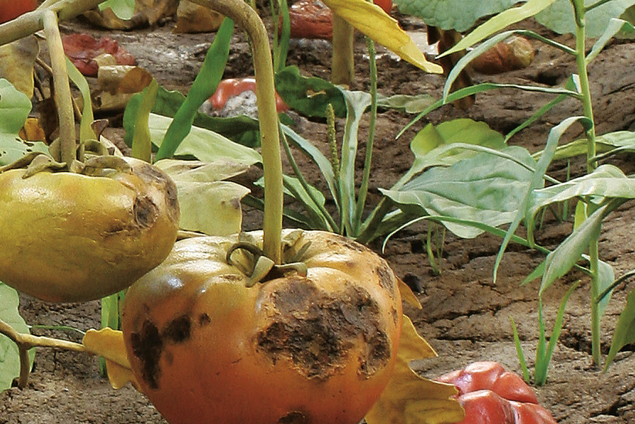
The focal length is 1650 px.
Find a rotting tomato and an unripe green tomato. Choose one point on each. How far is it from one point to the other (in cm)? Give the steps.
Rotting tomato: pixel (264, 344), depth ≈ 57.6 cm
Unripe green tomato: pixel (75, 226), depth ≈ 53.5 cm
Difference across the image ≈ 7.5 cm
Depth difference = 57.6 - 53.5 = 4.1 cm
Total distance = sqrt(difference across the image^2 + depth difference^2) = sqrt(7.5^2 + 4.1^2) = 8.5 cm
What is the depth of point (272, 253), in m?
0.592
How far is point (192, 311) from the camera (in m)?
0.592
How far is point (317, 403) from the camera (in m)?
0.588
